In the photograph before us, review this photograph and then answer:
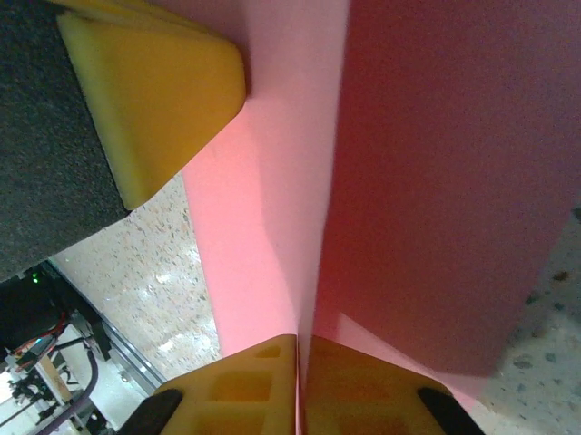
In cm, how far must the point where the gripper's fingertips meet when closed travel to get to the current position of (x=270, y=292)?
3.2

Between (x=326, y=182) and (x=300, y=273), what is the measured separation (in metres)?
0.033

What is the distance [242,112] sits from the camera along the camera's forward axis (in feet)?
0.304

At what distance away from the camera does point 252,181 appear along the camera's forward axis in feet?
0.335

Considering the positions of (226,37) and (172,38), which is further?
(226,37)

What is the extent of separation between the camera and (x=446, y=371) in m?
0.086

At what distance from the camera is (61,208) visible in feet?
0.200

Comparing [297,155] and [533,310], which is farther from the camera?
[297,155]

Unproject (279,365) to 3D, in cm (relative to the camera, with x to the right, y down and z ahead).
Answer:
(-0.3, 3.0, 7.3)

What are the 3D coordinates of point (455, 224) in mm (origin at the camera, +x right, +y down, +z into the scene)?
(32, 1, 68)

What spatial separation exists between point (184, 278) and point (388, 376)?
0.116m

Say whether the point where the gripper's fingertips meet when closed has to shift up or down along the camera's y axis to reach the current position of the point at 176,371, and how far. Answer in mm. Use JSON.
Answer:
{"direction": "down", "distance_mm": 68}

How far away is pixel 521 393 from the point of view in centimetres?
7.5

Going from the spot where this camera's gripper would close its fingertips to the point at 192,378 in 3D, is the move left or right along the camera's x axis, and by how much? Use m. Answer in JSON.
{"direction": "left", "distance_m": 0.021}

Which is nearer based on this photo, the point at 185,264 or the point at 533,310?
the point at 533,310

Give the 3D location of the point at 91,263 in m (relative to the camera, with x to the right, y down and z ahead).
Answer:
(-0.152, 0.032, 0.267)

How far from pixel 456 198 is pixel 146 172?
0.190ft

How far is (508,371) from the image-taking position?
0.075m

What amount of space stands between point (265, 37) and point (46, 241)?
60mm

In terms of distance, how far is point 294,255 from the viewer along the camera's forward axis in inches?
4.11

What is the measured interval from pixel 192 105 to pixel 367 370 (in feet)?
0.211

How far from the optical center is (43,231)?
0.199ft

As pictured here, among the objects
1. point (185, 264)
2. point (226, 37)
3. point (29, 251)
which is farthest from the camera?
point (185, 264)

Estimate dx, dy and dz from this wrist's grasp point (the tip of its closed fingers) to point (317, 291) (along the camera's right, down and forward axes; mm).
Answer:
(6, -14, 12)

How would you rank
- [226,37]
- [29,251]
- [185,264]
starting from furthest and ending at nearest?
[185,264]
[226,37]
[29,251]

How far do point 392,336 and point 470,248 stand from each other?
0.117 ft

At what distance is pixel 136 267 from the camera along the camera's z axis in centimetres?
20.2
